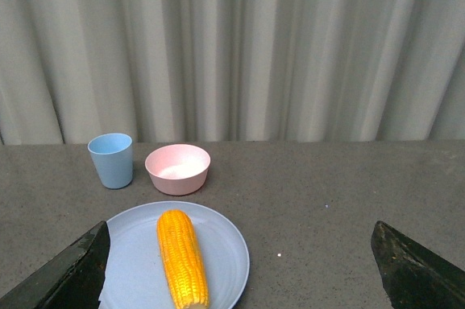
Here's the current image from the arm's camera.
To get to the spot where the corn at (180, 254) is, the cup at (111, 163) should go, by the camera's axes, 13.3cm right, 10.7cm down and 16.6cm back.
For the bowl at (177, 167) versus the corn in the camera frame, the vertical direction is up.
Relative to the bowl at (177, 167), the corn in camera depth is closer.
